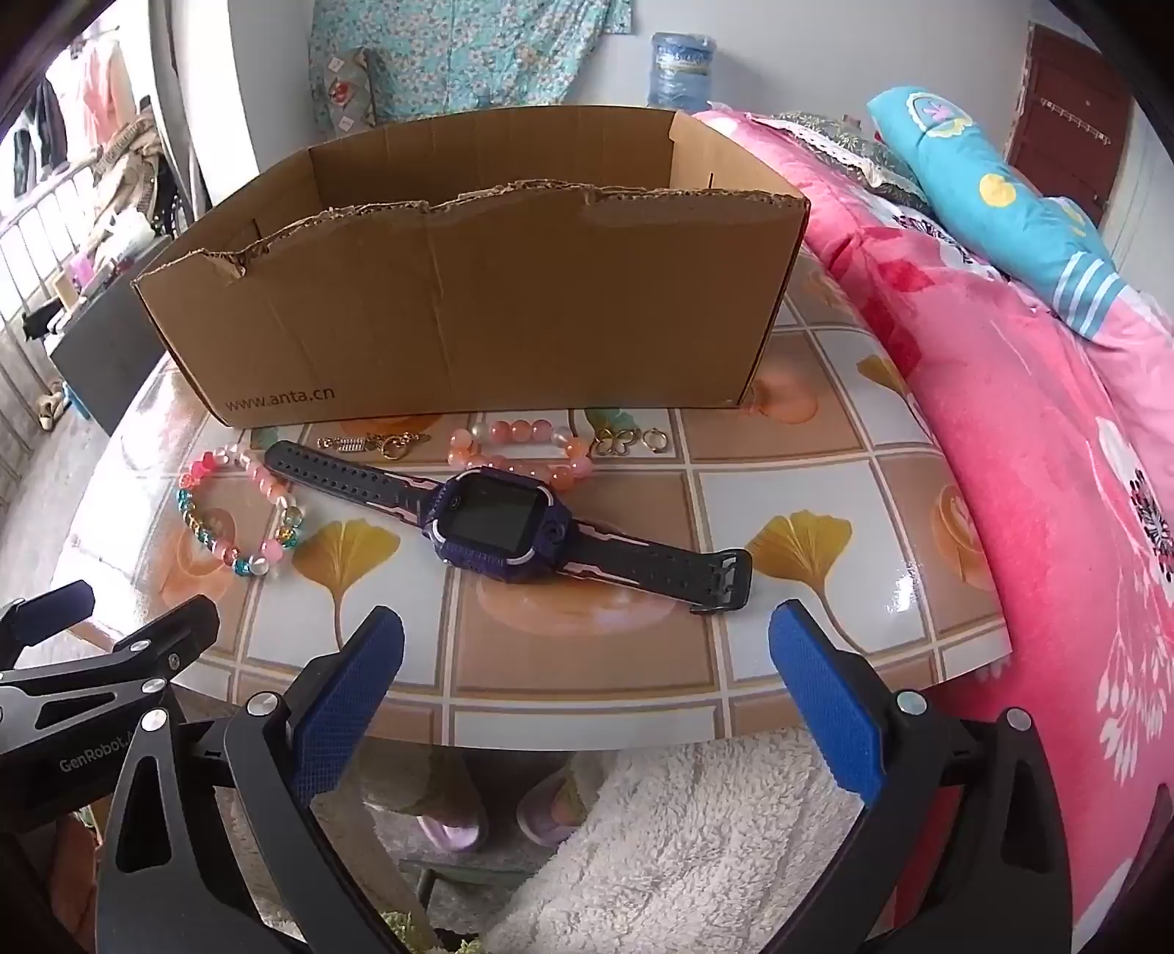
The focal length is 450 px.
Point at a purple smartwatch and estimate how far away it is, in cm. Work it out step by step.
Location: (503, 525)
Endpoints: (490, 577), (522, 475)
Span in the image = √((522 - 490)² + (577 - 475)²) = 107 px
True span ≈ 4.2 cm
Depth = focal length · true span / span in the image = 450 · 4.2 / 107 = 17.7 cm
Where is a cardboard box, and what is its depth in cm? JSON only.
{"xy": [532, 256], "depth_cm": 14.6}
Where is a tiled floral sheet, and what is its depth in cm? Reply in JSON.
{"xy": [829, 475], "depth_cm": 19.2}
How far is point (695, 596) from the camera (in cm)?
15.7
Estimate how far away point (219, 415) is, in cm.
19.7
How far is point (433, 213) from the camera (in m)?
0.13
